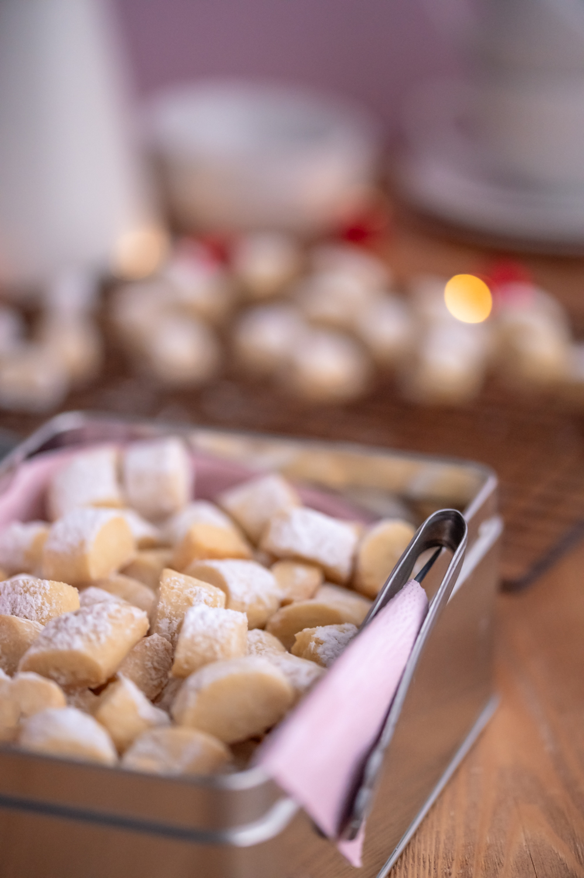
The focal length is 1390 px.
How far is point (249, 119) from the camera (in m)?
0.90
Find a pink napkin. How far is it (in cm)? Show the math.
Position in the image: (346, 716)
Opposite edges: (304, 806), (412, 579)
Apparent size = sqrt((412 - 304)**2 + (806 - 579)**2) = 251 px
Physical size ~ 6.0 cm
Depth = focal length * physical size / apparent size = 1390 * 6.0 / 251 = 33.2 cm
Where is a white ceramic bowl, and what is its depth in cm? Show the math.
Position in the image: (260, 156)
Opposite edges: (149, 142), (376, 168)
Apparent size = sqrt((376 - 149)**2 + (168 - 142)**2) = 228 px
Physical size ~ 14.0 cm
Depth = focal length * physical size / apparent size = 1390 * 14.0 / 228 = 85.4 cm
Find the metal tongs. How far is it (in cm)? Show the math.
Position in the image: (401, 575)
Opposite edges: (351, 839), (446, 509)
Apparent size = sqrt((446 - 351)**2 + (839 - 509)**2) = 343 px
Physical size ~ 9.3 cm
Depth = focal length * physical size / apparent size = 1390 * 9.3 / 343 = 37.7 cm
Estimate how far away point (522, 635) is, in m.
0.49
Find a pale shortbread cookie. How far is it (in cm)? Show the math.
Position in the image: (86, 644)
Opposite edges: (19, 670), (147, 617)
Apparent size = sqrt((147 - 19)**2 + (670 - 617)**2) = 139 px
Physical size ~ 3.6 cm
Depth = focal length * physical size / apparent size = 1390 * 3.6 / 139 = 36.0 cm
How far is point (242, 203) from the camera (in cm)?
84.0
